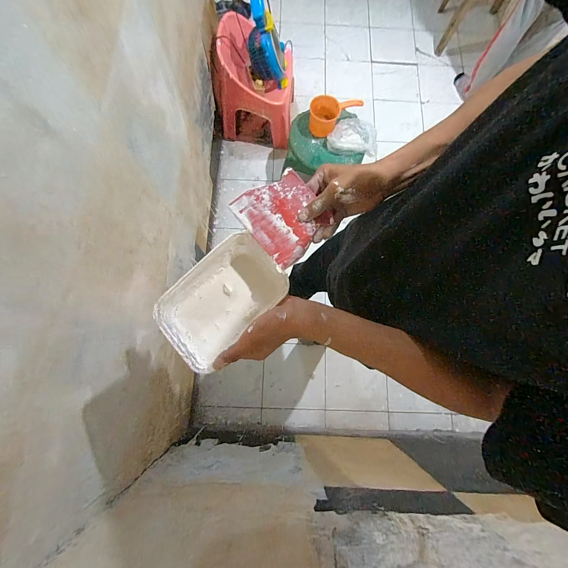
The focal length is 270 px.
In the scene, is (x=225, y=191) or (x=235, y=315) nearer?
(x=235, y=315)

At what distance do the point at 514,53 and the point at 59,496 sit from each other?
2321mm

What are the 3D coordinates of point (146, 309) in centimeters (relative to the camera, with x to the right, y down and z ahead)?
(-36.7, 6.8, 72.2)

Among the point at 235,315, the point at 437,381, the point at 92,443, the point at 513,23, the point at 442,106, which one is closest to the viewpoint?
the point at 437,381

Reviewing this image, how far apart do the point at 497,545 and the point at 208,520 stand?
57.3cm

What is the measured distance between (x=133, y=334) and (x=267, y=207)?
0.51 metres

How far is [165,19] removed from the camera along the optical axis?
0.81 metres

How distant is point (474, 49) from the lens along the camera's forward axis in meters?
1.67

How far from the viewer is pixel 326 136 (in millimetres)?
1246

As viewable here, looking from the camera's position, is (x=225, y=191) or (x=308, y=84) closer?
(x=225, y=191)

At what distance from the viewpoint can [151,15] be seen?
70.2 centimetres

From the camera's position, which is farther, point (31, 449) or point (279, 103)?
point (279, 103)

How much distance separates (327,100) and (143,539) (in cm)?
150.8

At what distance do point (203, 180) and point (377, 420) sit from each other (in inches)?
51.32

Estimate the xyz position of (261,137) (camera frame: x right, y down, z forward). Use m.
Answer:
(-0.122, -0.786, 1.455)

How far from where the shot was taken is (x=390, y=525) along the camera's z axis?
0.57m

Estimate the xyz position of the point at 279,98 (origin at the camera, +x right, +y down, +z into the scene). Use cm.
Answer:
(-2.4, -88.7, 129.1)

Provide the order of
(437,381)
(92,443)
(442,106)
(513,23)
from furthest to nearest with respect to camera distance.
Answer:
(442,106), (513,23), (92,443), (437,381)

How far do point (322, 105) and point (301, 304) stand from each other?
1169 mm

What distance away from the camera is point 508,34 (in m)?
1.30

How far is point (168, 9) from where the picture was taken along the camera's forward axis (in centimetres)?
81.9

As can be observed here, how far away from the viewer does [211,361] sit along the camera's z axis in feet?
1.18

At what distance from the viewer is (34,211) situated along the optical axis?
1.315 ft
